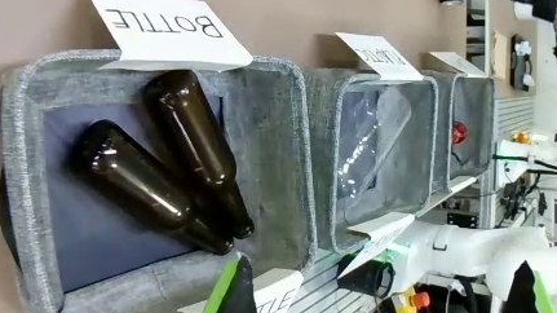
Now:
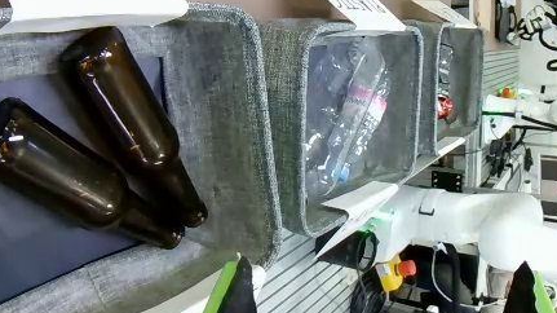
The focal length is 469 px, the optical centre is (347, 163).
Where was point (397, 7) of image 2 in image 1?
[416, 58]
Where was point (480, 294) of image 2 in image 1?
out of view
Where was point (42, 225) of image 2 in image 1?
[118, 227]
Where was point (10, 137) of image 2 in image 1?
[106, 151]
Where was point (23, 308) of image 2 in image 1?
[98, 294]
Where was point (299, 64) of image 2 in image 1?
[334, 107]
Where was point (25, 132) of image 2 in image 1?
[118, 148]
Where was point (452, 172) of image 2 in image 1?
[468, 214]
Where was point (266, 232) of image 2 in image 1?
[304, 244]
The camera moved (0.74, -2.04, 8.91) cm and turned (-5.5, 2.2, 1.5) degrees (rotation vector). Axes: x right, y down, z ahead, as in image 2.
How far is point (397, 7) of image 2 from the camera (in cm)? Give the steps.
In image 1: (416, 58)
Lens distortion: too large to triangulate
Estimated depth ~ 79.7 cm
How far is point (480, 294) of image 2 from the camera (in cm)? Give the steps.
In image 1: out of view, so can't triangulate
Estimated depth ~ 223.2 cm
